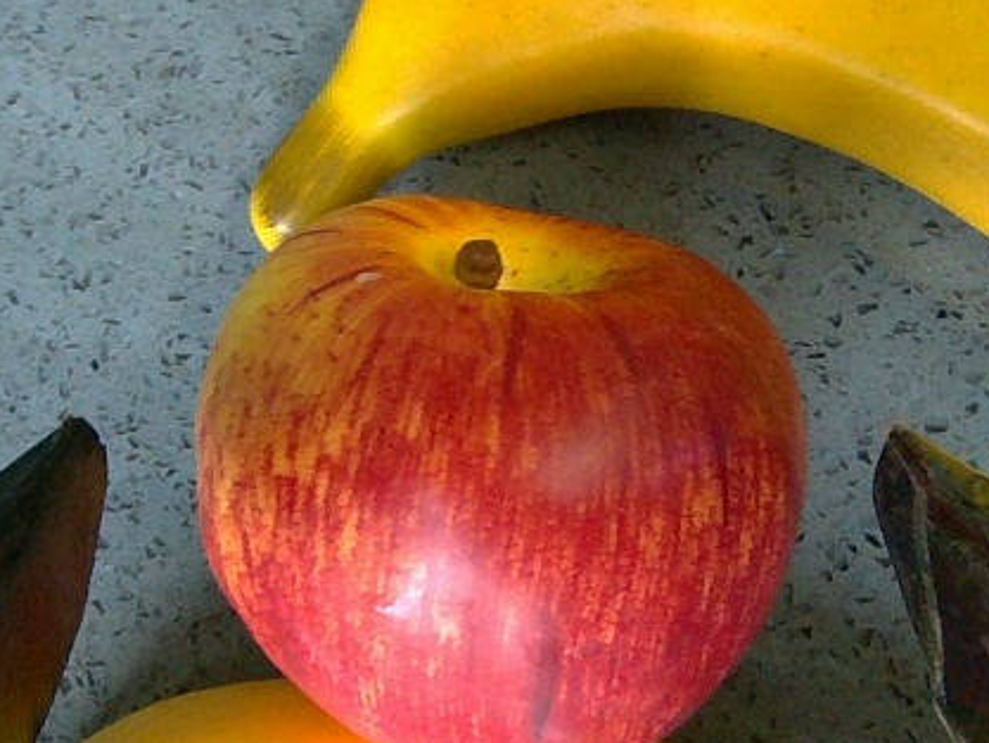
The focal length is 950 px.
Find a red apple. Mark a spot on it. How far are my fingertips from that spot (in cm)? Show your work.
Where the fingertips would meet: at (478, 455), depth ≈ 10.2 cm
Red apple: at (503, 437), depth ≈ 9.1 cm
Forward = object depth - fingertip depth = 9.1 - 10.2 = -1.1 cm
Right of the fingertips ≈ 0.2 cm
Down from the fingertips ≈ -0.4 cm
Straight-line distance = √(forward² + right² + down²) = √((-1.1)² + 0.2² + (-0.4)²) = 1.2 cm
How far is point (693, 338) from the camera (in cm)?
10.1
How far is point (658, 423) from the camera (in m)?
0.09
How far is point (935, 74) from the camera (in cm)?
12.9
